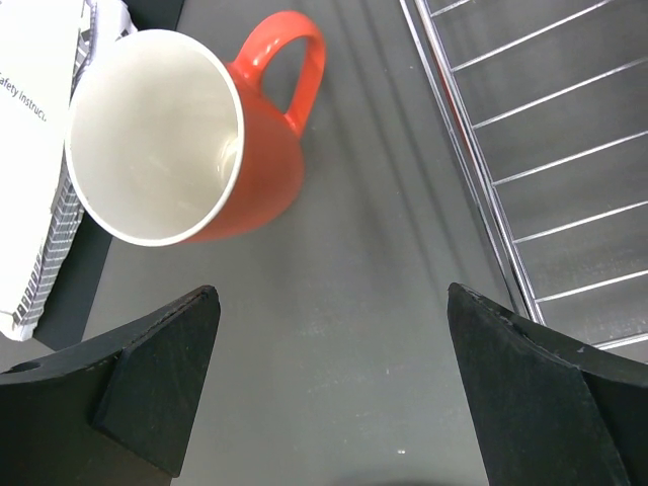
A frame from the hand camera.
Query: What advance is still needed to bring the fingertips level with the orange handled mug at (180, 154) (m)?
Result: The approach depth from the fingertips to the orange handled mug at (180, 154) is about 0.097 metres.
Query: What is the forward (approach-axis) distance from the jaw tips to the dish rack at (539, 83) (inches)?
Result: Only counting the approach direction, the dish rack at (539, 83) is forward of the fingertip plane by 4.6 inches.
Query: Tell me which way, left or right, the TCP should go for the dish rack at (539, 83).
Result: To reach the dish rack at (539, 83), the hand has to go right.
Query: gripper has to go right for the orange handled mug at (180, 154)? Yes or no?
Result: no
